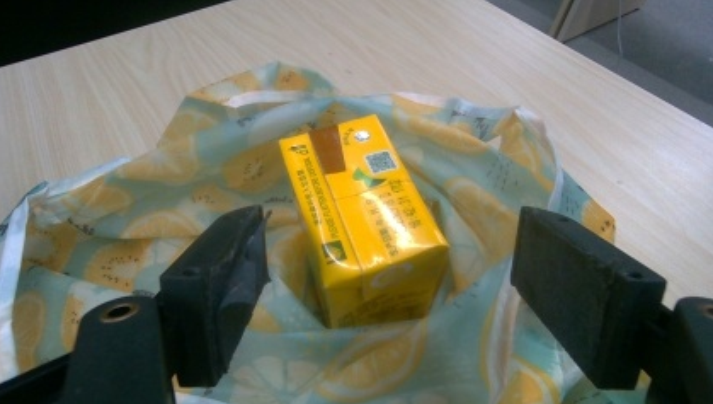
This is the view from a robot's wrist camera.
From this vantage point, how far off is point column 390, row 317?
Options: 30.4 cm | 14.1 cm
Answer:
14.1 cm
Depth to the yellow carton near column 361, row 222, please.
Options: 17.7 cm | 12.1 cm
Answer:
12.1 cm
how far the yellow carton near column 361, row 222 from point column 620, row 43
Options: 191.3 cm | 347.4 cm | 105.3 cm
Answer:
191.3 cm
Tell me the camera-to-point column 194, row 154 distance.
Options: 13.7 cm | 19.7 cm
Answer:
19.7 cm
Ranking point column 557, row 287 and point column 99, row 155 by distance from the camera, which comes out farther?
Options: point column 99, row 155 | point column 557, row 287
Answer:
point column 99, row 155
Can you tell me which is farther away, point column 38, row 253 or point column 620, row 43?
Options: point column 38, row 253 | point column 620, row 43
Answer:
point column 620, row 43
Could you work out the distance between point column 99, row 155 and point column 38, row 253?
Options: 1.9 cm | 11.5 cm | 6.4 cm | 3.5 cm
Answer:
11.5 cm
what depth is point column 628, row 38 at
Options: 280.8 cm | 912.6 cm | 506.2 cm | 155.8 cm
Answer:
155.8 cm
